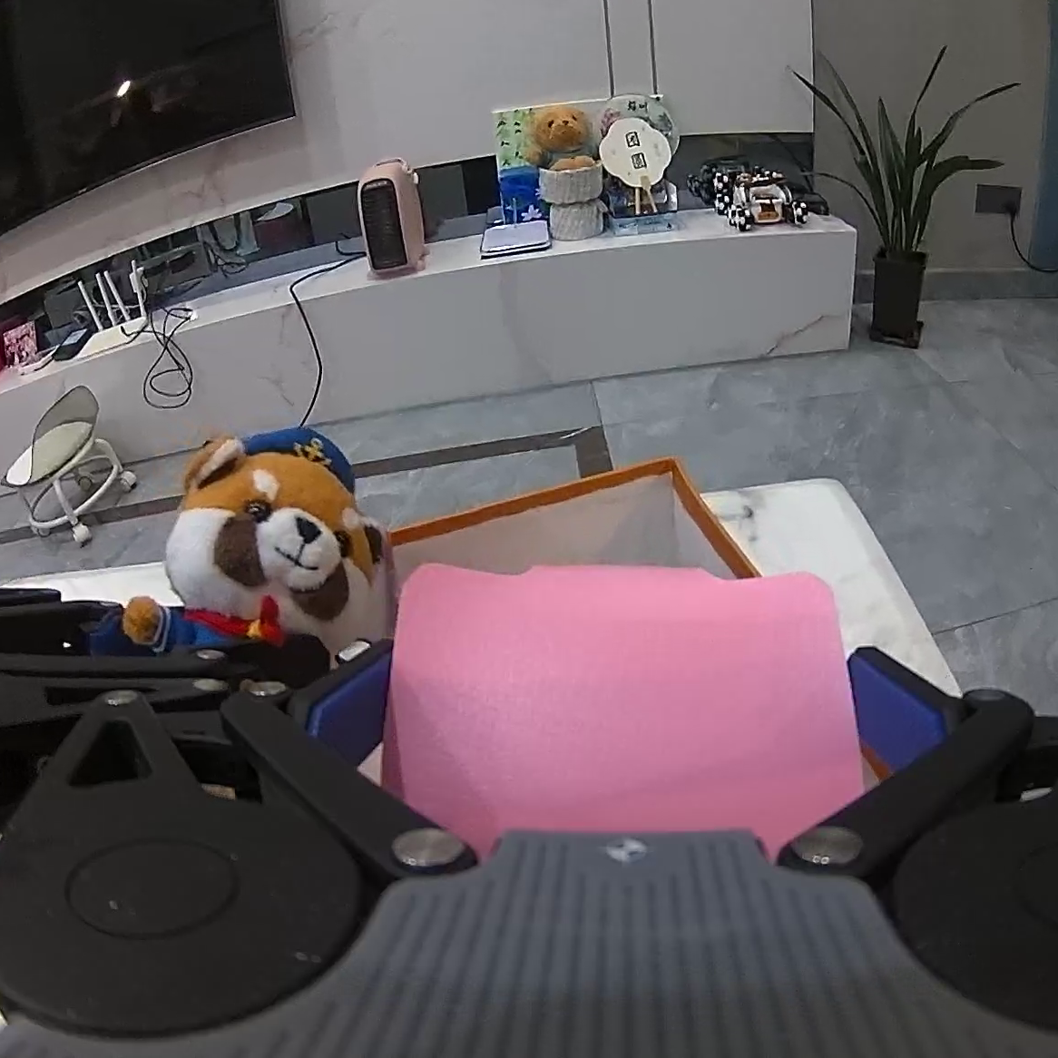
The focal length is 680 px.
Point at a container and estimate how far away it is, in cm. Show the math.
Position in the image: (552, 514)
Endpoints: (411, 525), (719, 517)
Apparent size = √((719 − 411)² + (525 − 517)²) = 308 px
Real size ≈ 13.8 cm
Depth = focal length × real size / apparent size = 680 × 13.8 / 308 = 30.5 cm
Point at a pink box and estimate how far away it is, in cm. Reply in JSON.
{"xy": [620, 696], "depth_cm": 12.1}
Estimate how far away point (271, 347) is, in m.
1.319
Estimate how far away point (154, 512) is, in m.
1.235
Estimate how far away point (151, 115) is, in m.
1.083
